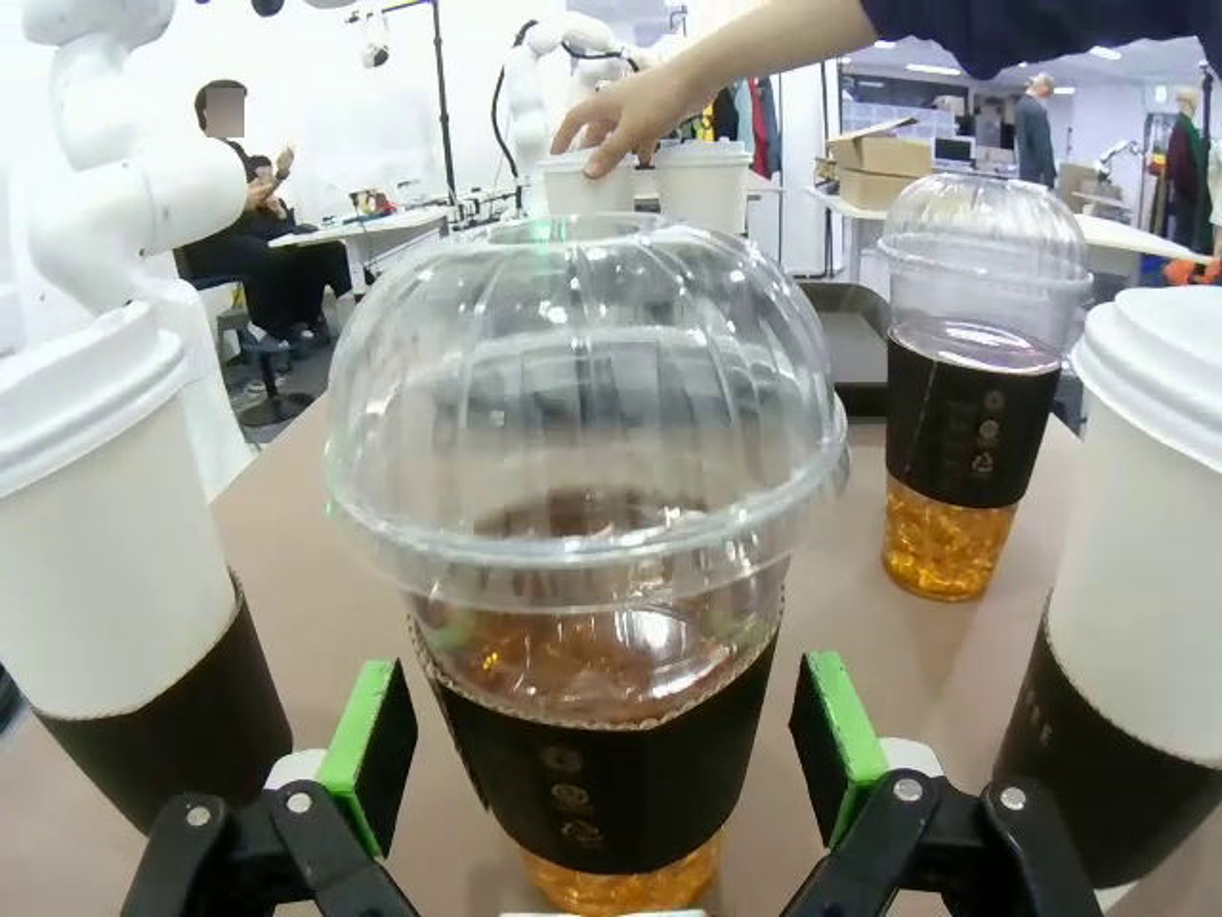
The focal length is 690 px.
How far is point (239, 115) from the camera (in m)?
2.165
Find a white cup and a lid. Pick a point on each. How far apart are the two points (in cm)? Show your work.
White cup: at (701, 172), depth ~ 53.0 cm
Lid: at (621, 367), depth ~ 8.5 cm
Offset in the image plane ~ 24.7 cm
Depth offset = 53.0 - 8.5 = 44.5 cm
Distance = sqrt(offset in the image plane**2 + depth offset**2) = sqrt(24.7**2 + 44.5**2) = 50.9 cm
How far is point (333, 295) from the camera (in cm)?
292.7
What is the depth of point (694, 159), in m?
0.526
